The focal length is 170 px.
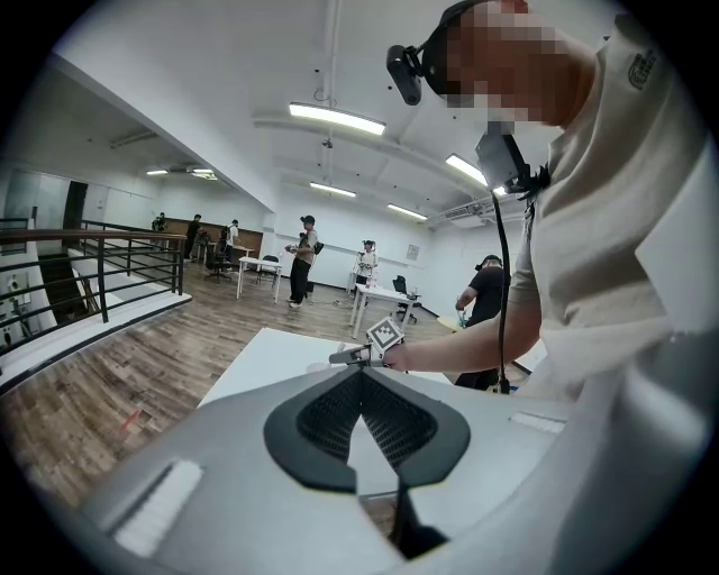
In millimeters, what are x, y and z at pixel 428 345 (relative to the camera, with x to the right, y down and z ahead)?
(173, 150, 387)

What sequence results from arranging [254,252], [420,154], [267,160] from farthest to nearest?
[254,252], [267,160], [420,154]

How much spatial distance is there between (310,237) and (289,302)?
1395 mm

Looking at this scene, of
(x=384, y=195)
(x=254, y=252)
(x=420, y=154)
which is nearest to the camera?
(x=420, y=154)

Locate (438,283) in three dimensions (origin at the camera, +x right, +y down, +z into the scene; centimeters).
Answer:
(259.5, -3.3, 516.2)

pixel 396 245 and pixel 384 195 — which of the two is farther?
pixel 396 245

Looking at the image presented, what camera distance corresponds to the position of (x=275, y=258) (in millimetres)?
4196

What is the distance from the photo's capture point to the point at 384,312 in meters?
4.259

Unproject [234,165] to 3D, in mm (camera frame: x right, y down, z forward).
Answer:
(-2247, -2162, 2278)

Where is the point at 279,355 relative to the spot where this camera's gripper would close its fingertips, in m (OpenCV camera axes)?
(-0.296, 0.206, 0.448)

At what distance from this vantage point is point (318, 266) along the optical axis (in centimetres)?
557.2

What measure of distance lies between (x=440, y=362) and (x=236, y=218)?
6738 mm

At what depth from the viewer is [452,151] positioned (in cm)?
242.1

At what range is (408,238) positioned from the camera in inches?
227.56

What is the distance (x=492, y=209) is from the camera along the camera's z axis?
9.733 feet

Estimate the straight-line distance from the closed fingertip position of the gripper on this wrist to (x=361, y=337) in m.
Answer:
2.629

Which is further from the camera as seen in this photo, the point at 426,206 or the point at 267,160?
the point at 426,206

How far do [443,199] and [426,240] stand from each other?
75.59 inches

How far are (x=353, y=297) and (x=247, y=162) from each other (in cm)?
432.8

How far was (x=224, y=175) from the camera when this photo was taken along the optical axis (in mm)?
2160

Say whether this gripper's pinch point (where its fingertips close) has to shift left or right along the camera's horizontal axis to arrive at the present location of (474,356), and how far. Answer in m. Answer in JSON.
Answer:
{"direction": "right", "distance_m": 0.250}

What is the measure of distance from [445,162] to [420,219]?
8.879ft

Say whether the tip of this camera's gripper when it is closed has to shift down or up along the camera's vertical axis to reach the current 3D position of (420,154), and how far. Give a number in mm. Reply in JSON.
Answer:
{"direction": "up", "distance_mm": 2499}

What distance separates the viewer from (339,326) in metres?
2.847

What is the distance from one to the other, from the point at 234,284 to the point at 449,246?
613.1cm

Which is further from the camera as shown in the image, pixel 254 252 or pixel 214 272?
pixel 254 252

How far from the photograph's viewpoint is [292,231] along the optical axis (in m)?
5.249
